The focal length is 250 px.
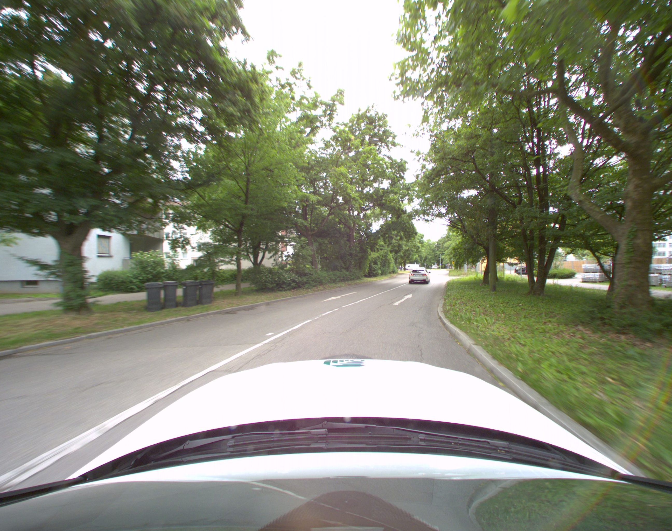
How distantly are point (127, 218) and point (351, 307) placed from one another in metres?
7.43

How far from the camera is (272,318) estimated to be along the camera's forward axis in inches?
306

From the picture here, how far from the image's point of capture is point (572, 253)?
14.7 m

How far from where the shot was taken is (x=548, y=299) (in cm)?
1028

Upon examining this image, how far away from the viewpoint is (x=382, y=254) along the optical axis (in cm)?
3499

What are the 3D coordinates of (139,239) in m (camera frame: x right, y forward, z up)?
(-18.04, 22.57, 2.14)

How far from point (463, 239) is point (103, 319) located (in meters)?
22.1

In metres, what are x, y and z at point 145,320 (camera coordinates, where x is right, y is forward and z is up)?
(-5.55, 7.13, -1.57)

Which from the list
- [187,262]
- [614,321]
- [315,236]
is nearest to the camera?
[614,321]

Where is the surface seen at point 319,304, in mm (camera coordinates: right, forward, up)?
(-886, 10651, -1691)

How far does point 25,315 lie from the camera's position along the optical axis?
23.6 ft

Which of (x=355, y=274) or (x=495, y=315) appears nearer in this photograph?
(x=495, y=315)

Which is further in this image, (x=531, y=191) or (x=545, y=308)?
(x=531, y=191)

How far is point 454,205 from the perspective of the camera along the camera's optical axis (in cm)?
1586

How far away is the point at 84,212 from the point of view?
628 centimetres

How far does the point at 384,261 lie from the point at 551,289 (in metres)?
23.7

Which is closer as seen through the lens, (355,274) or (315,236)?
(315,236)

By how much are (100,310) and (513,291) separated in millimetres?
17781

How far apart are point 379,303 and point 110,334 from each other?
8626 mm

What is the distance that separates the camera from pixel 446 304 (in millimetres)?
9673

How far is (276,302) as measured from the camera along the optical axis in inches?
450

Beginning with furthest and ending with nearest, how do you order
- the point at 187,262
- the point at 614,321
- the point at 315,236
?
the point at 187,262 > the point at 315,236 > the point at 614,321

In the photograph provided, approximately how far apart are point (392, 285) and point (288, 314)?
14932 mm
